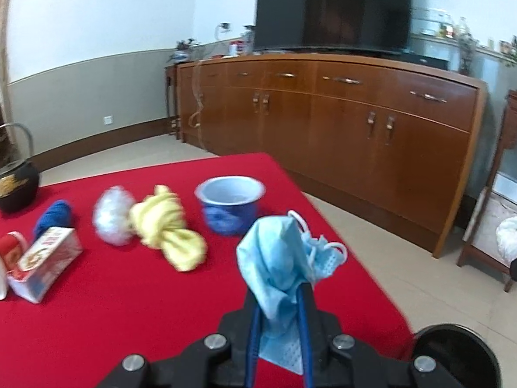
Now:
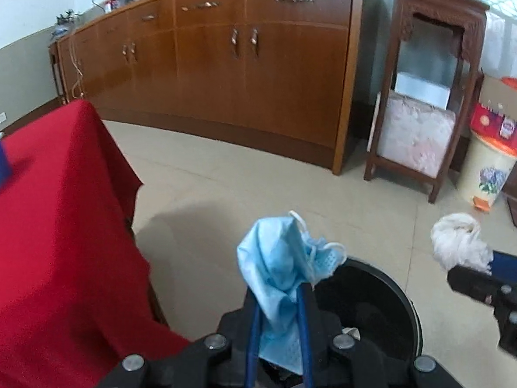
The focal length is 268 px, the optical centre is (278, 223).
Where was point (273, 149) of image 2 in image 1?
[385, 225]
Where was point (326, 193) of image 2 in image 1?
[427, 273]
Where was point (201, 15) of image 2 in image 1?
[341, 88]
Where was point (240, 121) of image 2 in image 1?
[361, 193]
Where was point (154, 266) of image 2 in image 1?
hidden
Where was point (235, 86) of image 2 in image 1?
[364, 162]
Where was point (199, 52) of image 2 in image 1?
[334, 122]
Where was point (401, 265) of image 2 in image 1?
hidden
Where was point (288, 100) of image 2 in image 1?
[408, 186]
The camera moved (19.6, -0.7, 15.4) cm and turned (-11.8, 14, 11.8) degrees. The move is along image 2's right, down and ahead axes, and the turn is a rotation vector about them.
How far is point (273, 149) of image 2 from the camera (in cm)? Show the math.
Same point in image 1: (385, 225)
Lens distortion: too large to triangulate
Depth ≈ 111.4 cm
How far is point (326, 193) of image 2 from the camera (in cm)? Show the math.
Same point in image 1: (427, 273)
Lens distortion: too large to triangulate
Depth ≈ 94.4 cm
